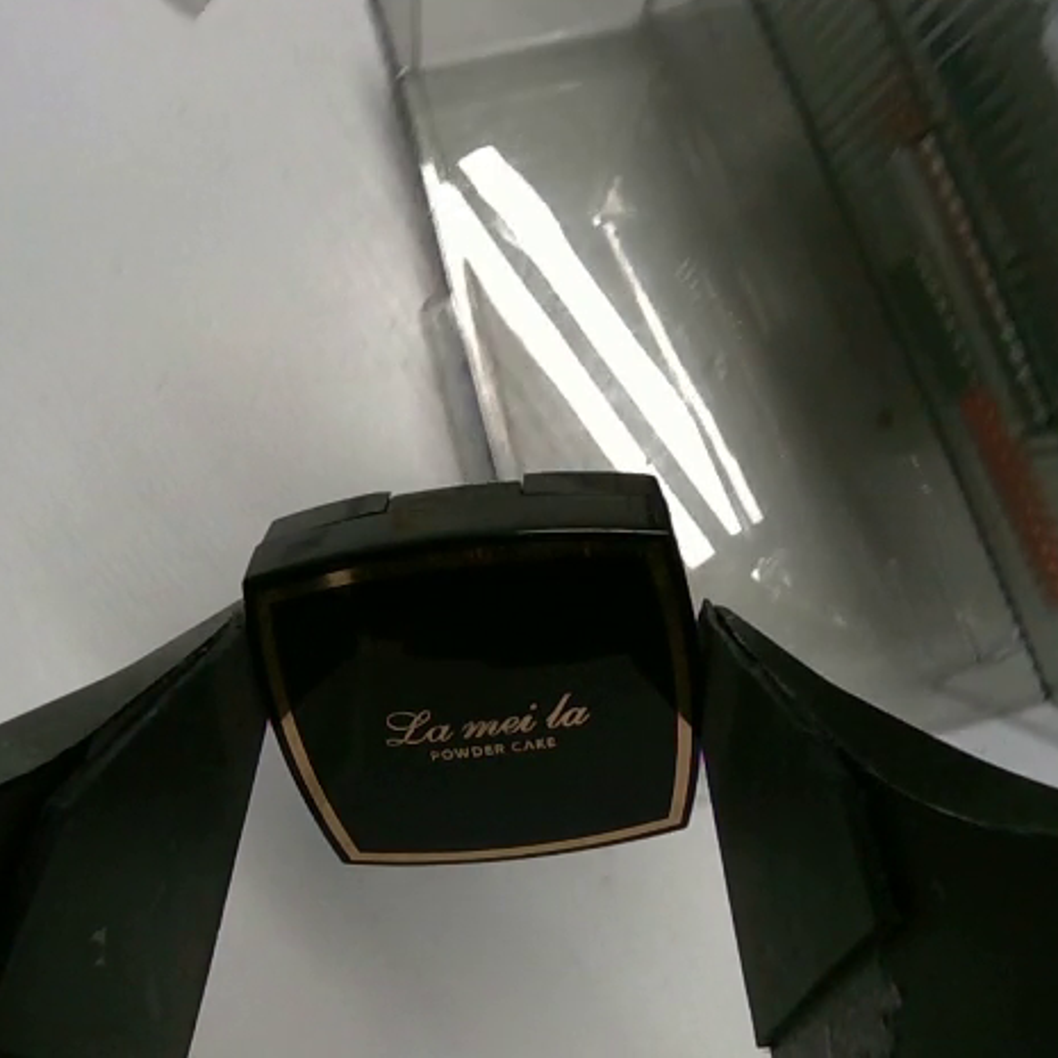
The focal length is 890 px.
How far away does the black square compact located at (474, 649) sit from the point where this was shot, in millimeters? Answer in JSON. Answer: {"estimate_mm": 133}
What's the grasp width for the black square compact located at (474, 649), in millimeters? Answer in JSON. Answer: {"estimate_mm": 65}
